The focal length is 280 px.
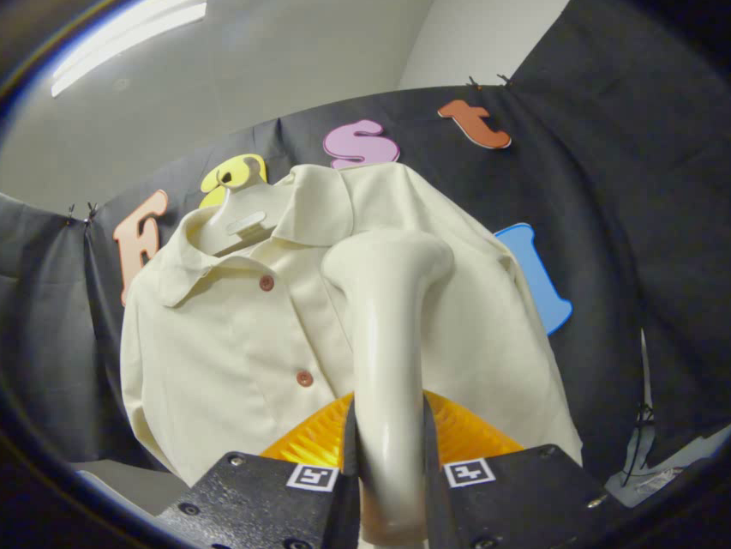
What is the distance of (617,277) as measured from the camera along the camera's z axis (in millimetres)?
529

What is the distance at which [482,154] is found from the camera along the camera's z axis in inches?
27.99

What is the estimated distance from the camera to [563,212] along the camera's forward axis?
2.017ft

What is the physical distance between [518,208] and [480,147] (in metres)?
0.259

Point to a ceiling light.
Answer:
(136, 33)

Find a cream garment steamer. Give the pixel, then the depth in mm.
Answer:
(386, 333), 133 mm

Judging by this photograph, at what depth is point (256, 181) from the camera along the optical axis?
31.0cm

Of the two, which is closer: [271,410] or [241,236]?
[271,410]

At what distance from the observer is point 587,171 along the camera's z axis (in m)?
0.614

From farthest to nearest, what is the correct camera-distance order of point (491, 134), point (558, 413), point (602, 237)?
1. point (491, 134)
2. point (602, 237)
3. point (558, 413)

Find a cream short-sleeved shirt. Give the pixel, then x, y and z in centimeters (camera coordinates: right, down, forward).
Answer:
(241, 341), at (-10.7, 6.5, 21.7)

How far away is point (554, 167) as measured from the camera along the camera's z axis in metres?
0.651

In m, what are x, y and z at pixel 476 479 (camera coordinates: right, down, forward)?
(0.029, 0.066, 0.054)

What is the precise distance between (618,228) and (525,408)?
73.1 centimetres

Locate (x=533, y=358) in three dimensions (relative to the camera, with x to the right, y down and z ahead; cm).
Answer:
(14.5, 8.5, 20.3)

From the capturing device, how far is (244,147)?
74.8cm

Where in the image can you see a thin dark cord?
(642, 419)

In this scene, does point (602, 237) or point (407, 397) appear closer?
point (407, 397)

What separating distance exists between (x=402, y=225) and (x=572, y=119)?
92.8cm

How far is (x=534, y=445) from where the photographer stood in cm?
16.7

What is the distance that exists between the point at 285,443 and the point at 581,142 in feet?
3.499

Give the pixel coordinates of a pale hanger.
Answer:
(241, 217)
